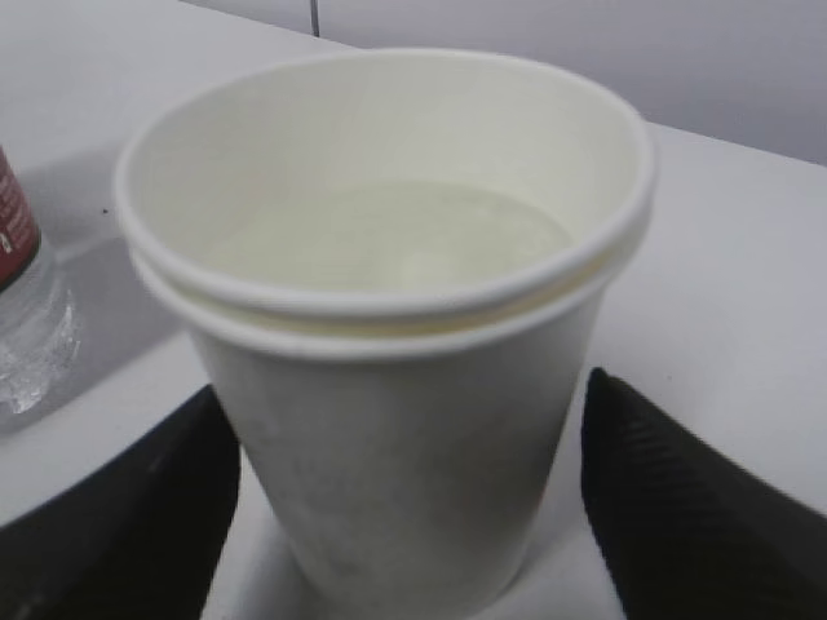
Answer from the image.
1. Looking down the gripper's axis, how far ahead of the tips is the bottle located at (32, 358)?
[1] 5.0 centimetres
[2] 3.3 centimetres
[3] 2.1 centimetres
1
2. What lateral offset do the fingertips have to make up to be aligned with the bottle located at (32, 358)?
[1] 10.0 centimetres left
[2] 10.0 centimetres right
1
